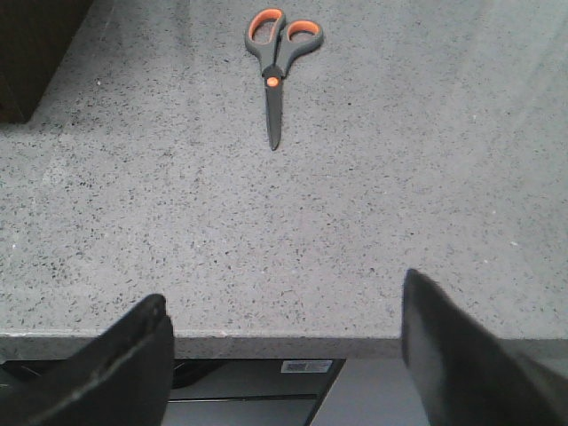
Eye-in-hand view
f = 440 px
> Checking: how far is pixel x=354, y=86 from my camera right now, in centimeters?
41.5
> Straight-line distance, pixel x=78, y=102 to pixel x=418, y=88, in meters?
0.307
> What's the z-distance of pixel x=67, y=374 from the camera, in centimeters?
7.7
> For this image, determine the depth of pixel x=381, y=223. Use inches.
12.5
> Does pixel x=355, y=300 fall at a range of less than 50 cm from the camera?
Yes
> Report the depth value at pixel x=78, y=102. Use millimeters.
369
